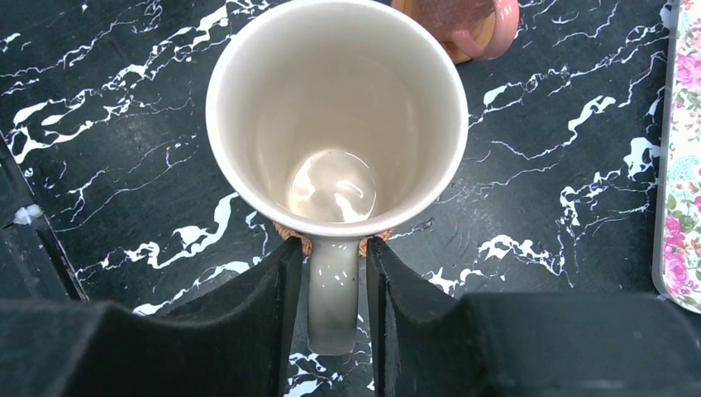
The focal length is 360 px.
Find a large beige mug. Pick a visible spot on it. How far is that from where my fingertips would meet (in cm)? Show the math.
Where the fingertips would meet: pixel (332, 244), depth ≈ 14.9 cm
Large beige mug: pixel (336, 103), depth ≈ 16.8 cm
Forward = object depth − fingertip depth = 16.8 − 14.9 = 1.9 cm
Right of the fingertips ≈ 0.1 cm
Down from the fingertips ≈ -6.4 cm
Total distance = √(forward² + right² + down²) = √(1.9² + 0.1² + (-6.4)²) = 6.7 cm
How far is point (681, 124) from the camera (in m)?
0.296
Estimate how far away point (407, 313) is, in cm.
6.8
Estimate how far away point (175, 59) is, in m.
0.284
